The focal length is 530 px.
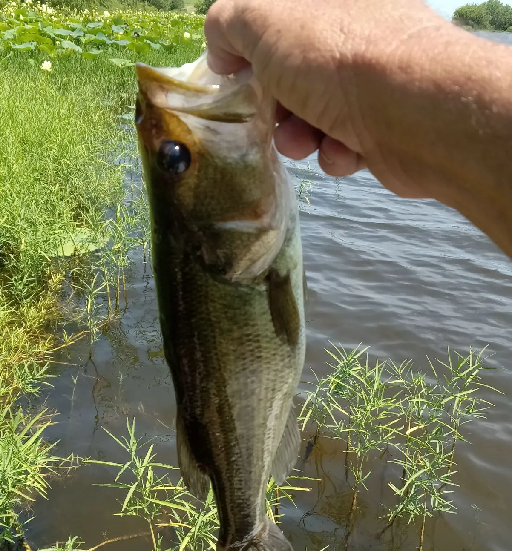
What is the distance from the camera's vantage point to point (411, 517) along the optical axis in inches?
145

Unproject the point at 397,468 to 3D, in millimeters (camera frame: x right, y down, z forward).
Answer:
(1165, 1580, 4395)

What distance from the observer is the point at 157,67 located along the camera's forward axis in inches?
69.5

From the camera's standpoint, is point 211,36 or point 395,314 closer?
point 211,36

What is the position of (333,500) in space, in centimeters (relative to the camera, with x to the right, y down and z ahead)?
(60, 171, 412)

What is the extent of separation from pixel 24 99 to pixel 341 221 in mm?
5992

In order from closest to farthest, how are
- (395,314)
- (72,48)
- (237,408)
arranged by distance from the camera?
1. (237,408)
2. (395,314)
3. (72,48)

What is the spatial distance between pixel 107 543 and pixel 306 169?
31.2 ft

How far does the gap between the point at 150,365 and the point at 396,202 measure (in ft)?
22.7

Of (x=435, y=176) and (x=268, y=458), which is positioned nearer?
(x=435, y=176)

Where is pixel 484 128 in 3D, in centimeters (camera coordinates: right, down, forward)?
(57, -37, 129)

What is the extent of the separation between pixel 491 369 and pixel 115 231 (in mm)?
4439

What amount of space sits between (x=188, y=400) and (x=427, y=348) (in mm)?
4689

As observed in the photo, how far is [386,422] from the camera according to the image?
4.75 metres

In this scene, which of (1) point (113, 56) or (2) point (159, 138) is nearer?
(2) point (159, 138)

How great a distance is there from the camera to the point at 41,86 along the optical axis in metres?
11.0

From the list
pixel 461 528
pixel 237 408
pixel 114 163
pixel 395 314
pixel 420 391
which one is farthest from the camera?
pixel 114 163

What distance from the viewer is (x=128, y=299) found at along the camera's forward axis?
6565 millimetres

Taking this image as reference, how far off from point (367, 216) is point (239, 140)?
846cm

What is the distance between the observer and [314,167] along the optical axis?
41.3 ft

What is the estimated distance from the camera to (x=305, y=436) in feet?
15.1

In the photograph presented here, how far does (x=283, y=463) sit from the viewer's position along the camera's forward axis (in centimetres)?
222

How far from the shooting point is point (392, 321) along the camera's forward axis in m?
6.53
